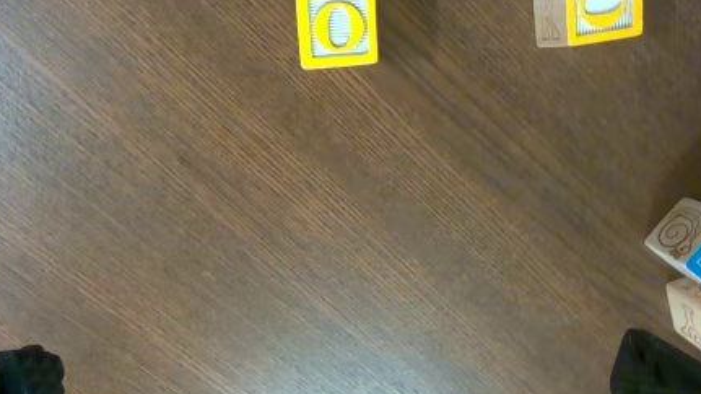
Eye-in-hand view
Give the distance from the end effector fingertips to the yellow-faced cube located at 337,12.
15.0 cm
